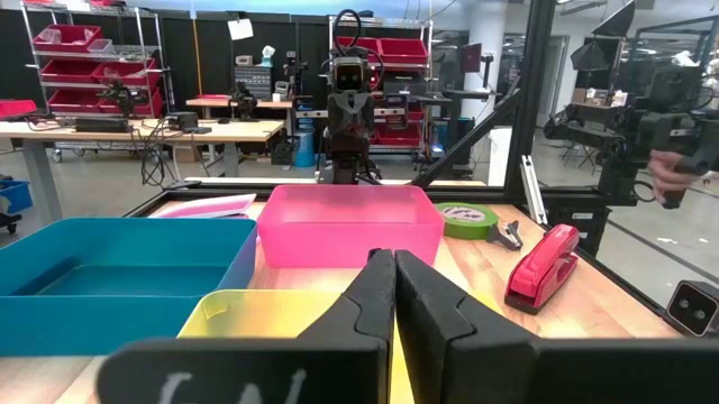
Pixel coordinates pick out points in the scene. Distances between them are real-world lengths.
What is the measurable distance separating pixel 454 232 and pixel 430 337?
22.22 inches

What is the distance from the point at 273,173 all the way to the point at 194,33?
232.5cm

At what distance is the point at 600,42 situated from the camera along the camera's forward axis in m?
0.735

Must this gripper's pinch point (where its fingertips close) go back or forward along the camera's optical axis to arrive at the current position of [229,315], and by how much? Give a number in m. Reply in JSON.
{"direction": "forward", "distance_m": 0.205}

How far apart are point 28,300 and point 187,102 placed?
14.274 feet

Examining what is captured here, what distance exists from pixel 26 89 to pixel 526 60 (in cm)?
473.9

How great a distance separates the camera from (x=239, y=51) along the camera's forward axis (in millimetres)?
4336

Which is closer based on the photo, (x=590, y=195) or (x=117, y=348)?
(x=117, y=348)

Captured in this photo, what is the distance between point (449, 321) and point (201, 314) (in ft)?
0.952

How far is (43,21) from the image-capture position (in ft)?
11.621

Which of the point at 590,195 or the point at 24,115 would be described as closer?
the point at 590,195

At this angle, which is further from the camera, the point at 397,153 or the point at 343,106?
the point at 397,153

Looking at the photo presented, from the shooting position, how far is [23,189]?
9.537ft

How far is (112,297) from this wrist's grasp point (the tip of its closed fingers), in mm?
299

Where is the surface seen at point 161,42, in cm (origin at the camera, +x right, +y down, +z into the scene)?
(-232.5, -189.1, 415.9)

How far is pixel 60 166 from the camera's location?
383.2cm

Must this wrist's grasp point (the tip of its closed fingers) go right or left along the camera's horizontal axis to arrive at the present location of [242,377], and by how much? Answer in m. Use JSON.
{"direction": "left", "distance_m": 0.022}

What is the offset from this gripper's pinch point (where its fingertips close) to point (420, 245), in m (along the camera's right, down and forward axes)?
(0.069, 0.035, 0.384)

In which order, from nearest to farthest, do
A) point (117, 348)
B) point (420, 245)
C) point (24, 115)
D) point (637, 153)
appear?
point (117, 348), point (420, 245), point (637, 153), point (24, 115)

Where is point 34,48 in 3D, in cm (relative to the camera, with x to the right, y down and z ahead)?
(-314.2, -150.3, 345.0)

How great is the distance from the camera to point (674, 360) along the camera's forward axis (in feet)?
0.114

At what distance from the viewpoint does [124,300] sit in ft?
0.999

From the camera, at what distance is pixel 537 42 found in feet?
2.213

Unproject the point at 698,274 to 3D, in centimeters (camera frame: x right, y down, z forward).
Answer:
(207.1, 42.5, 221.9)

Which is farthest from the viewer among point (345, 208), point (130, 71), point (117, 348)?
point (130, 71)

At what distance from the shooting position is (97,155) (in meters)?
3.992

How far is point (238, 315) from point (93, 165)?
4.609 m
